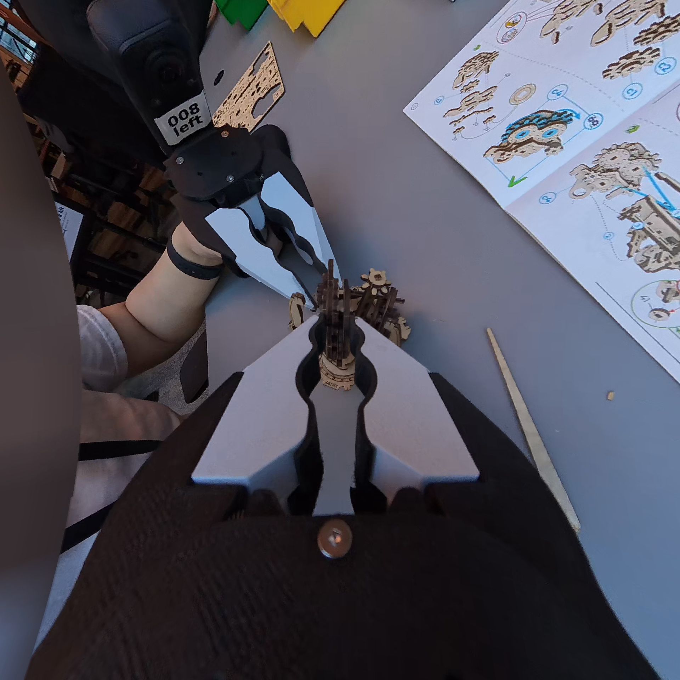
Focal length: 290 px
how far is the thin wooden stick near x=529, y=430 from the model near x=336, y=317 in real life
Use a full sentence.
In the real scene, the model near x=336, y=317 and the thin wooden stick near x=529, y=430 are separated by 11.7 centimeters, point to point.
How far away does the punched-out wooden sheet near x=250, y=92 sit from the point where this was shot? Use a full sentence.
Relative to the camera, the punched-out wooden sheet near x=250, y=92 sits at a depth of 46.5 centimeters.
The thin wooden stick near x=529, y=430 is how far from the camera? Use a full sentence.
From the lens, the thin wooden stick near x=529, y=430 is about 14.9 centimeters away.
